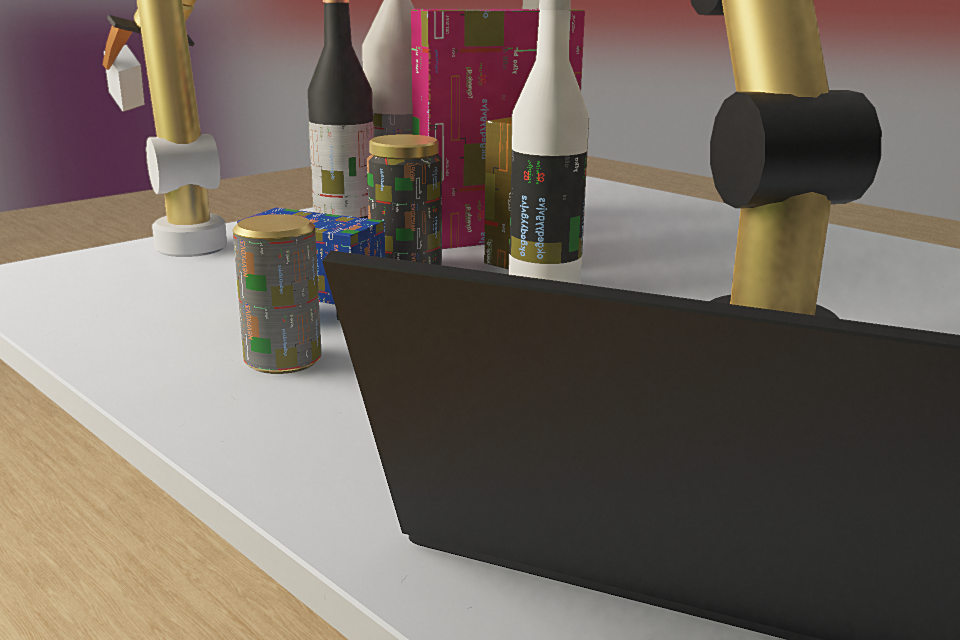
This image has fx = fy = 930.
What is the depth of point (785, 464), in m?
0.389
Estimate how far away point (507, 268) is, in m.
1.057
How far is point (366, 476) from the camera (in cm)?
61.5
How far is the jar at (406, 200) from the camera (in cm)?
100.6
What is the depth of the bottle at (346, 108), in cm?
109.0
